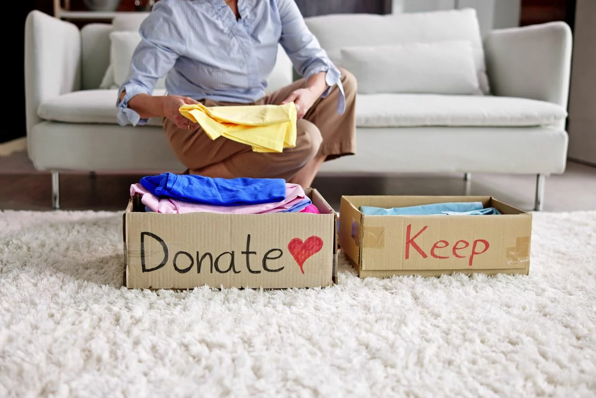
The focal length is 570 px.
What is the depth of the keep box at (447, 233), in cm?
115.5
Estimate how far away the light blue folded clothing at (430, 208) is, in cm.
132.2
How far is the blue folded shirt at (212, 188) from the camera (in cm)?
110.4
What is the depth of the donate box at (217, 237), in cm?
105.5
